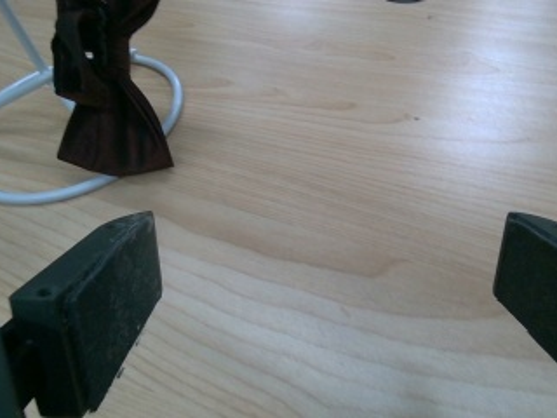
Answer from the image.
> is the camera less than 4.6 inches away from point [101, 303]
Yes
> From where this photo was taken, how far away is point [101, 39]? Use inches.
6.6 inches
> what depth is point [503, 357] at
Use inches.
5.2 inches
